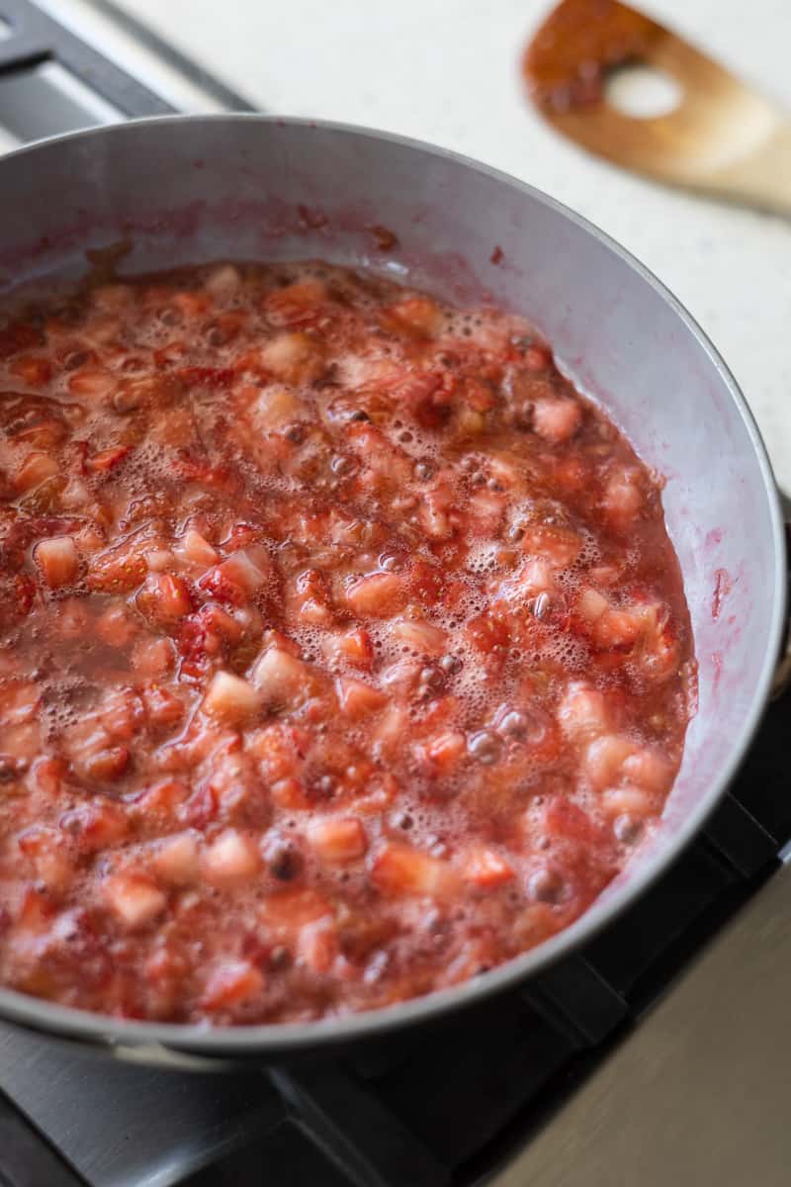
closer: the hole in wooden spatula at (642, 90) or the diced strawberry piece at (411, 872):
diced strawberry piece
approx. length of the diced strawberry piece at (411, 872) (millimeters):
20
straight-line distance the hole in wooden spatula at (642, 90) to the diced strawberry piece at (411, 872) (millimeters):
318
